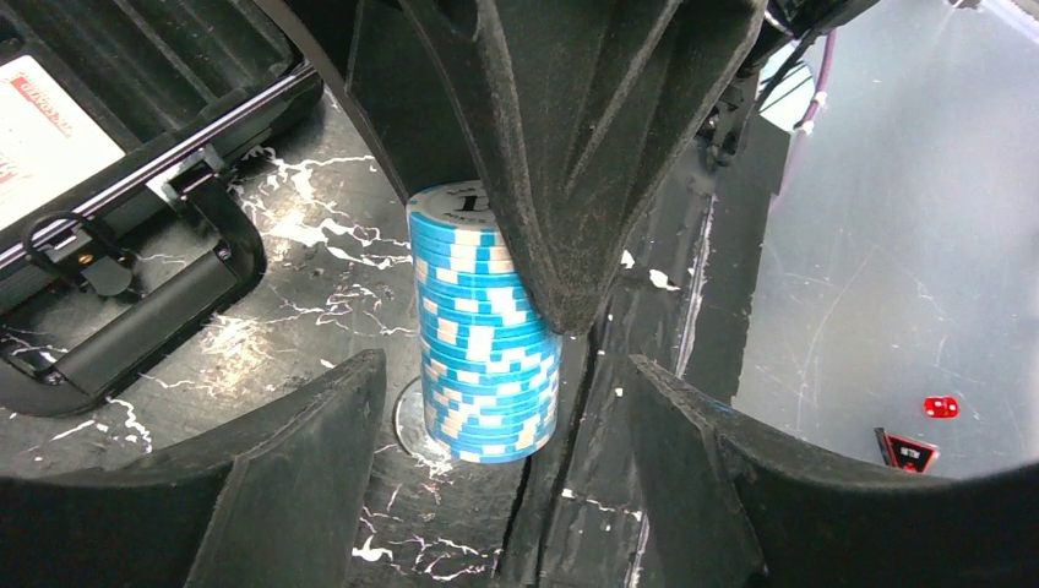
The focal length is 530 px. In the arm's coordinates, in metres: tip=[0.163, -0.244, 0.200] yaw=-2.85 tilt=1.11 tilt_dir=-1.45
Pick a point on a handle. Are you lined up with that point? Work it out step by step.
Handle: pixel (55, 391)
Spot straight below the gripper: (501, 362)
Offset right in the image ≈ -0.166 m
Offset up in the image ≈ -0.006 m
Image right, in the arm's axes = (cos(yaw), sin(yaw)) = (cos(-2.85), sin(-2.85)) = (-0.958, -0.287)
Image up, in the arm's axes = (-sin(yaw), cos(yaw)) = (0.287, -0.958)
Move = offset right × image right + offset up × image up = -0.166 × (-0.958, -0.287) + (-0.006) × (0.287, -0.958) = (0.157, 0.053) m
New position = tip + move = (0.163, -0.244) + (0.157, 0.053) = (0.320, -0.191) m
Distance to move = √(0.157² + 0.053²) = 0.166 m
Lined up (within 0.02 m)? 0.166 ≥ 0.02, so no
